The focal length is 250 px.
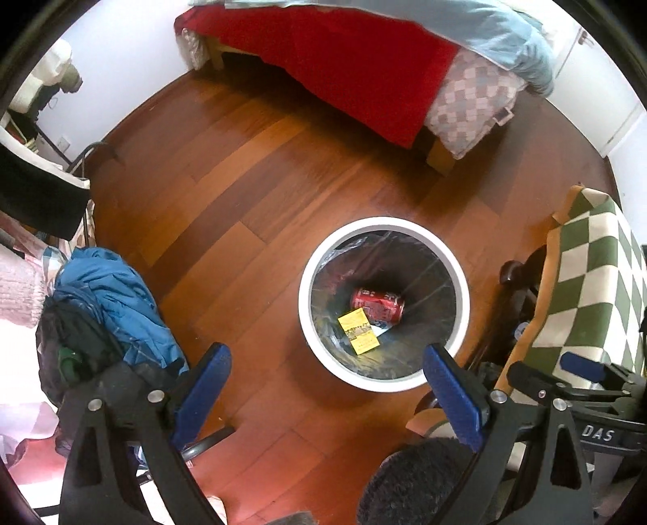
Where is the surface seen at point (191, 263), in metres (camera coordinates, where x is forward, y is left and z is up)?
(0.633, 0.382, 0.031)

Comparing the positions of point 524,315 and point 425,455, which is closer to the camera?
point 425,455

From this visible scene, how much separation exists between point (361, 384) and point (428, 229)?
1.718 feet

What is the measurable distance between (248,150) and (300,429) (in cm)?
86.9

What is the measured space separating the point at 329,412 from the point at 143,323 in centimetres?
48.0

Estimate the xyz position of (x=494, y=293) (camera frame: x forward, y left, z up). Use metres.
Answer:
(0.612, -0.498, -0.057)

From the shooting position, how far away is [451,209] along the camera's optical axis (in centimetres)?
69.1

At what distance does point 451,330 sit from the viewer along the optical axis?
0.335 m

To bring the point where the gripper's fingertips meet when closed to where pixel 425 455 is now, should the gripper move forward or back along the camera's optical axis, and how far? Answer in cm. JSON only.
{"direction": "forward", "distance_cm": 7.0}

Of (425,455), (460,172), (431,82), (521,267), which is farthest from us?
(460,172)

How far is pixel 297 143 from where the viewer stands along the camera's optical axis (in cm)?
76.3

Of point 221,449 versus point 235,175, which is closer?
point 221,449

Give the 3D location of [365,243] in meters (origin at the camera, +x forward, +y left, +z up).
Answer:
(0.389, -0.062, 0.048)

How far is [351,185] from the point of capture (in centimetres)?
71.0

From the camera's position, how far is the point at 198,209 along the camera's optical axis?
687 millimetres

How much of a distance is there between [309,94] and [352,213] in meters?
0.641

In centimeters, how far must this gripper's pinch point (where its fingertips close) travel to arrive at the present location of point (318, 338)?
19.8

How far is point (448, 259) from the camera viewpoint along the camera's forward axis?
344mm

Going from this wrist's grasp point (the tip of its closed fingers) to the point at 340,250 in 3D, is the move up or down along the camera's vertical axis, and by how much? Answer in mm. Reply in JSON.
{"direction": "up", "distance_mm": 71}

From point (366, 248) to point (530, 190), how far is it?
92.2cm

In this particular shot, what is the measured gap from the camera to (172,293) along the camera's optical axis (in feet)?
1.986

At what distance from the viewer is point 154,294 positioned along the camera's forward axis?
0.604m

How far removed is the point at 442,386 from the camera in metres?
0.087

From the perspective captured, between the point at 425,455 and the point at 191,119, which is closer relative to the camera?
the point at 425,455

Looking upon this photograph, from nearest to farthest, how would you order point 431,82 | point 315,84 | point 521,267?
point 431,82 → point 521,267 → point 315,84

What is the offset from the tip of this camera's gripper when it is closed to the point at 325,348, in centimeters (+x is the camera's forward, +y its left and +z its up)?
(19.1, 0.1, -6.5)

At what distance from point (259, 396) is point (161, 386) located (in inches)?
9.70
